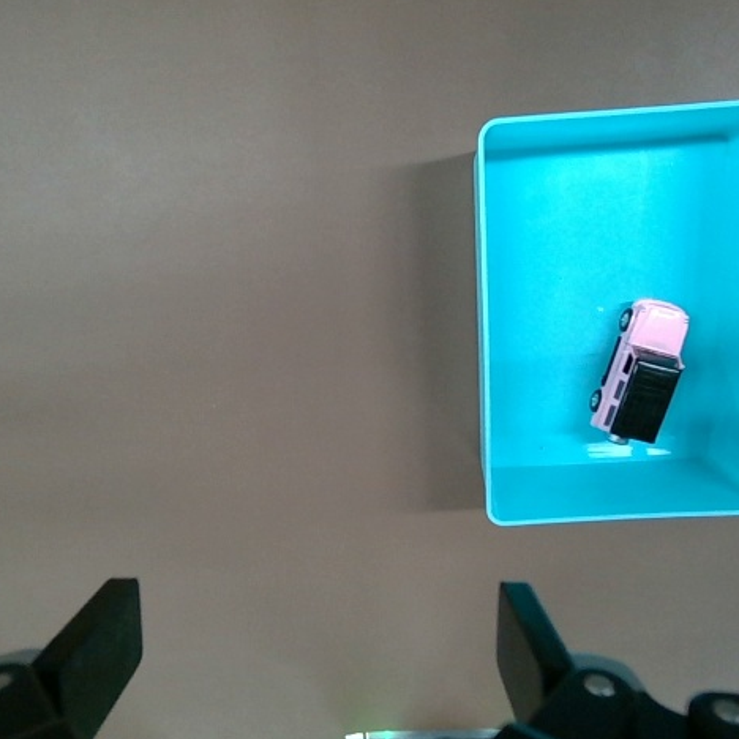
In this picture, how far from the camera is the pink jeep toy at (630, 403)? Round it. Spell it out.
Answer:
twenty inches
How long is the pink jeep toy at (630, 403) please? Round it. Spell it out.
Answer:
five inches
